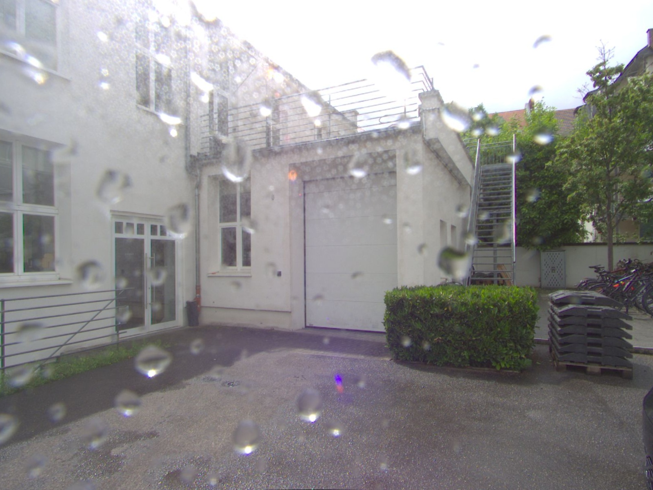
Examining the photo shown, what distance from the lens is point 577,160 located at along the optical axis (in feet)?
45.7

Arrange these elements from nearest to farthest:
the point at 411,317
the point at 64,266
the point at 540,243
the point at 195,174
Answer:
1. the point at 411,317
2. the point at 64,266
3. the point at 195,174
4. the point at 540,243

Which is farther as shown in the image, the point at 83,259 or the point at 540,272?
the point at 540,272

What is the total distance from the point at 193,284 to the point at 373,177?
5.15 m

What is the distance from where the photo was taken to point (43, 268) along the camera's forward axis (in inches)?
341

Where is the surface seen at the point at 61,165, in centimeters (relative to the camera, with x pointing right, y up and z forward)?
(-505, 146, 744)

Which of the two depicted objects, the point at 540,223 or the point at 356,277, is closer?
the point at 356,277

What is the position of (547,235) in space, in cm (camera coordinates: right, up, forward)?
(863, 35, 1608)

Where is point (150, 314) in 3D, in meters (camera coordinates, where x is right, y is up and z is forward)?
(-4.01, -1.52, 8.96)

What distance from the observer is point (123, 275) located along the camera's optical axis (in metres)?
11.4

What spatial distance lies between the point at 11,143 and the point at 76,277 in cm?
253

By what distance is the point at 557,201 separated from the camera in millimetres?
16365

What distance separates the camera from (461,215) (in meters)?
12.7

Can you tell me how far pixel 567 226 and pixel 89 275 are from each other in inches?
656

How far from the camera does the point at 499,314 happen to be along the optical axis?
536 centimetres

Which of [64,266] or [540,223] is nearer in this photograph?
[64,266]

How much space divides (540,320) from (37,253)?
9991mm

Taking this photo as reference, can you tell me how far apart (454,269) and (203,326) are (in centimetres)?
724

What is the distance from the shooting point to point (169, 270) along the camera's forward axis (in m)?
10.1

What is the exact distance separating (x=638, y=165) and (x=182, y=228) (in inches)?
501

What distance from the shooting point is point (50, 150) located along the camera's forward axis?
7.32 meters

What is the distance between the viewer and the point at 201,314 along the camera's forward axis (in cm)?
1006

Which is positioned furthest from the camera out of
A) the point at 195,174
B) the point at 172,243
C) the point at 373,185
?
the point at 172,243
